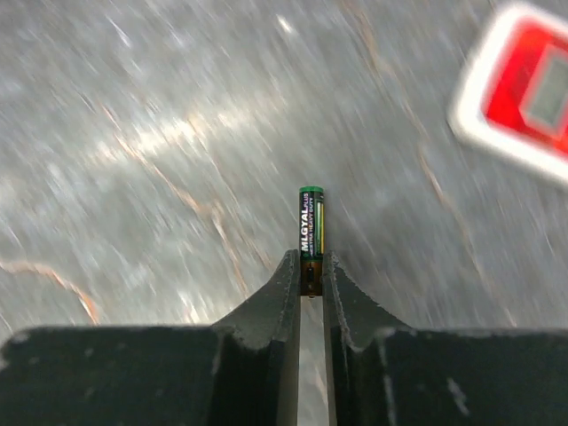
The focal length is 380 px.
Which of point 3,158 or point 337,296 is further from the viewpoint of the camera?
point 3,158

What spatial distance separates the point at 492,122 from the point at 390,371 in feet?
0.448

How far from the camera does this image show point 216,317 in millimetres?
165

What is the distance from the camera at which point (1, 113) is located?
0.163 meters

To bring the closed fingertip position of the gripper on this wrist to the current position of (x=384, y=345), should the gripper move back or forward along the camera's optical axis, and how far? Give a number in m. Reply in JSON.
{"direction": "back", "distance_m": 0.117}

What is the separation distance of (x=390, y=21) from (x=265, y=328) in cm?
13.6

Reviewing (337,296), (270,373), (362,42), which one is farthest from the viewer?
(362,42)

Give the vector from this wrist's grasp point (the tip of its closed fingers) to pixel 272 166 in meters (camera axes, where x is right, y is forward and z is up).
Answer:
(-0.016, 0.010, 0.036)

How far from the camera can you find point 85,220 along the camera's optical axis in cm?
16.4

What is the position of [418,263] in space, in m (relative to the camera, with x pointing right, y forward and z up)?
(0.058, 0.159, -0.021)

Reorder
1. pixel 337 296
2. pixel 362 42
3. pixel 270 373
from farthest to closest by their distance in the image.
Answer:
pixel 362 42, pixel 337 296, pixel 270 373

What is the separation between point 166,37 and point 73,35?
0.121ft

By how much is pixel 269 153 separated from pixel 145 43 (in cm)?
6.6

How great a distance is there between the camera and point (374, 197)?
0.519 feet

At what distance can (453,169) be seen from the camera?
156mm

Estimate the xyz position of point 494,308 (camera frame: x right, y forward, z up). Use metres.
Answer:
(0.092, 0.159, -0.042)

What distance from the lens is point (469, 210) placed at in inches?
6.17

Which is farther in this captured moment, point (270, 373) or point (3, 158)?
point (3, 158)

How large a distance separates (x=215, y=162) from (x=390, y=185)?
0.241ft

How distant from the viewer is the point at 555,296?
15.7cm

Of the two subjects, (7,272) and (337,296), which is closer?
(337,296)

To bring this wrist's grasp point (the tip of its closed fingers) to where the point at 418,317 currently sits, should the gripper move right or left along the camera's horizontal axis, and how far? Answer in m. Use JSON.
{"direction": "right", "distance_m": 0.047}

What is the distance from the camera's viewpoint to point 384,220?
159mm

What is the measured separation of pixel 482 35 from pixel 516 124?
4.3 centimetres

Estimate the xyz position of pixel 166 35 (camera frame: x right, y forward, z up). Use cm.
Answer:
(-4.7, 15.8, 7.1)

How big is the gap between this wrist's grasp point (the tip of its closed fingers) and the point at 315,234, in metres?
0.009

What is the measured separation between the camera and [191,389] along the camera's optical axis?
0.032 meters
